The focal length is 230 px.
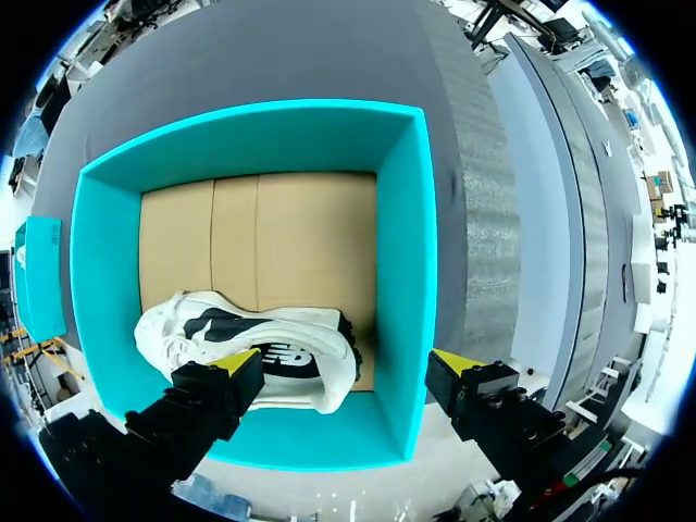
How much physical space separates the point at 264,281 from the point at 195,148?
169 mm

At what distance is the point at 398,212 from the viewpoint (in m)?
0.195

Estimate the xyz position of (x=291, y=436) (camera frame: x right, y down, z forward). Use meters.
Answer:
(-0.054, 0.169, 0.178)

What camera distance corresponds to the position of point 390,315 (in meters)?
0.217

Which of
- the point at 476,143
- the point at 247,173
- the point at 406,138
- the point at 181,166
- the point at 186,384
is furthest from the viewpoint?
the point at 476,143

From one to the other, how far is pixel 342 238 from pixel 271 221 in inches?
3.43

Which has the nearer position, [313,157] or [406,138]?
[406,138]

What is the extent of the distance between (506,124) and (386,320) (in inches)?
30.13

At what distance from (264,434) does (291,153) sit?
288mm

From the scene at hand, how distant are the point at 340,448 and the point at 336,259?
206 mm

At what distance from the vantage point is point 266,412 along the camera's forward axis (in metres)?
0.215

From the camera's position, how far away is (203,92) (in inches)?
9.57

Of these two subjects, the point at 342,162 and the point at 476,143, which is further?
the point at 476,143

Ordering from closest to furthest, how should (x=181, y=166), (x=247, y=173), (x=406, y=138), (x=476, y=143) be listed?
(x=406, y=138) → (x=181, y=166) → (x=247, y=173) → (x=476, y=143)

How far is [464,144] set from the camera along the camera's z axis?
0.286 m

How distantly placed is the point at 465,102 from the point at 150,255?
1.849 feet

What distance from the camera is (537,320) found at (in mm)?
506

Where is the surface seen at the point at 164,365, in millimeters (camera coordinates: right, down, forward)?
(-202, 111, 178)

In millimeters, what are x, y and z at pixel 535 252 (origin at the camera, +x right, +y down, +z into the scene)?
(568, -41, 516)

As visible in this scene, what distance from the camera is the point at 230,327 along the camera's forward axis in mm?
192

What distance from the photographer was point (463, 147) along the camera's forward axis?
28.6 cm

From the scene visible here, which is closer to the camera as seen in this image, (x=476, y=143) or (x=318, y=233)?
(x=318, y=233)

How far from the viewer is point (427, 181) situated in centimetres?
14.0
